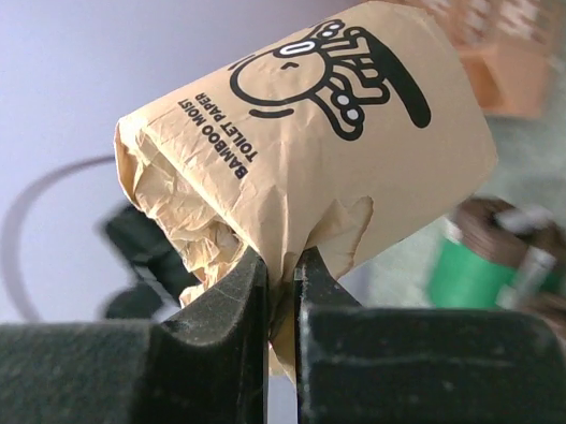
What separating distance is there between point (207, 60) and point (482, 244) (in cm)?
49.6

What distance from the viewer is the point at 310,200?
12.5cm

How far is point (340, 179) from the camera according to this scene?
13.1 cm

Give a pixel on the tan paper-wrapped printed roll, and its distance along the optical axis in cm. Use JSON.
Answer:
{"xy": [309, 146], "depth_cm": 12.8}

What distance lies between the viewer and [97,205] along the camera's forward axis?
0.660m

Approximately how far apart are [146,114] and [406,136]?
3.46 inches

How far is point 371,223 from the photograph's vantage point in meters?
0.139

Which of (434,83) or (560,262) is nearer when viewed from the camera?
(434,83)

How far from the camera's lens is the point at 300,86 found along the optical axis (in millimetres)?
137

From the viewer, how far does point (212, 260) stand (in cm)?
16.1

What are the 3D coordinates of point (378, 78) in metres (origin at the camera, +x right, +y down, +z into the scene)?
(0.033, -0.046, 0.142)

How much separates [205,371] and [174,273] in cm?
45.4

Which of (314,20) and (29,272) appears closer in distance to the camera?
(29,272)

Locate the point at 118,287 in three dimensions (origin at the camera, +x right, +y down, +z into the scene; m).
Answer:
(-0.264, 0.121, 0.698)

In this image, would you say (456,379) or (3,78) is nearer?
(456,379)

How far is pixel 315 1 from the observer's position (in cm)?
70.4

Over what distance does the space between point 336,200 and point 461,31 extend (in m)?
0.533

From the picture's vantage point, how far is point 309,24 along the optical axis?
0.711 m
